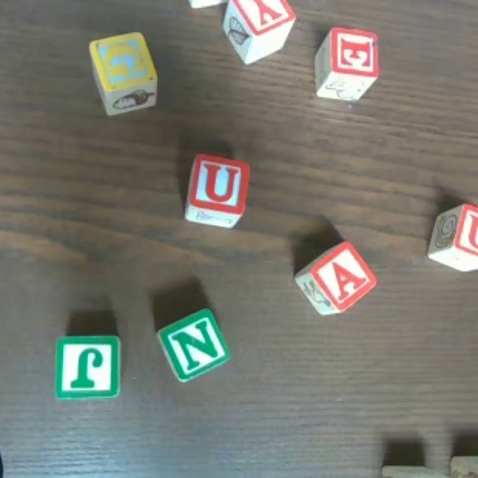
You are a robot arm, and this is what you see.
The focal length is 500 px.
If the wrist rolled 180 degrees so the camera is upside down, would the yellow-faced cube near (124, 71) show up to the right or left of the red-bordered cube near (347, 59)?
right
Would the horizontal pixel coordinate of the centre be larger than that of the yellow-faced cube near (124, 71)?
yes
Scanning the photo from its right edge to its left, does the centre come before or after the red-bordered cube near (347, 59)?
after
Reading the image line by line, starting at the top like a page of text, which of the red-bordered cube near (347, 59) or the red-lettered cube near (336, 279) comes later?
the red-lettered cube
